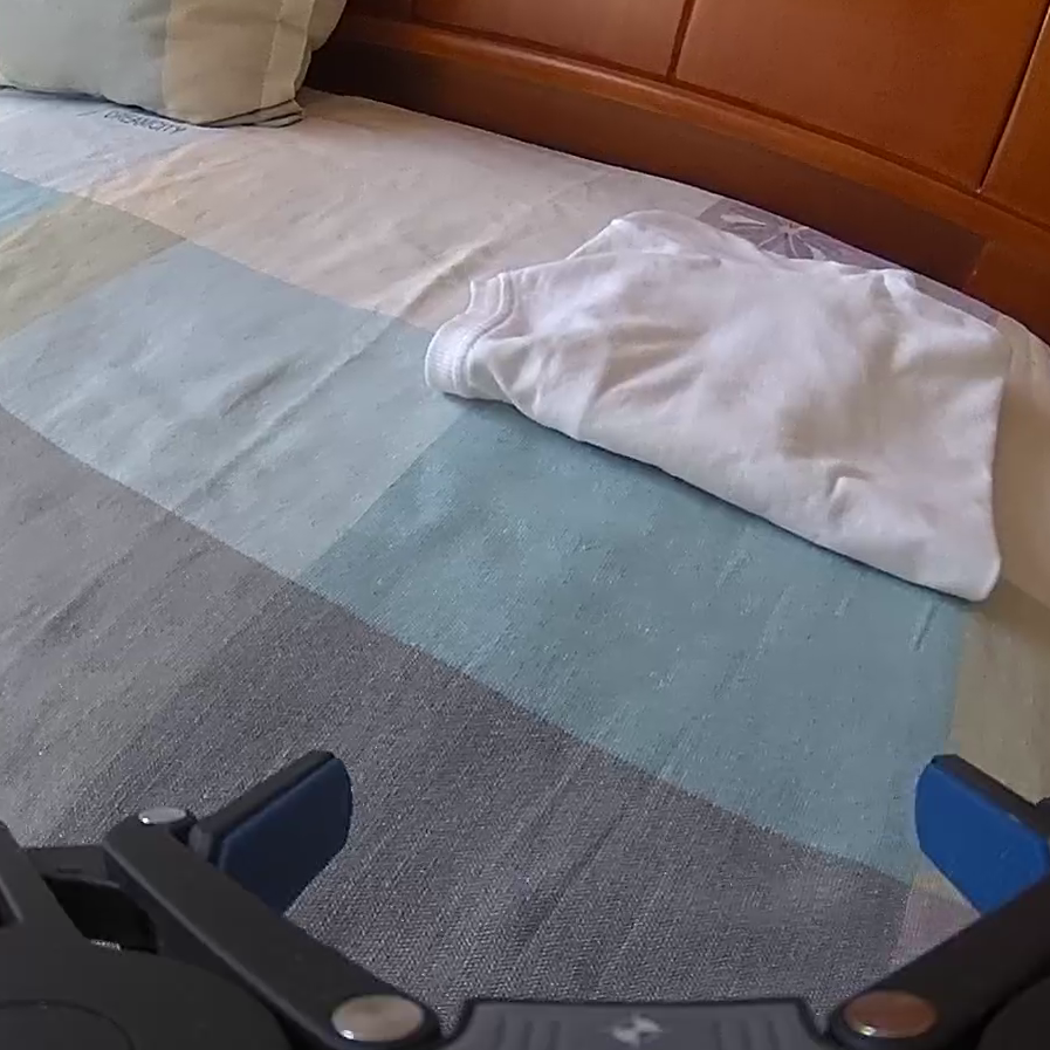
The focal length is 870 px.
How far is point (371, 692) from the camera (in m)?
0.269
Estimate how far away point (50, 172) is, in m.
0.492
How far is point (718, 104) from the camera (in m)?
0.610
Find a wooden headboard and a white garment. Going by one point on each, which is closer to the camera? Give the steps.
Wooden headboard: pixel (900, 11), depth ≈ 53.2 cm
White garment: pixel (829, 397), depth ≈ 39.8 cm
Comparison: 39.8 < 53.2
Answer: white garment
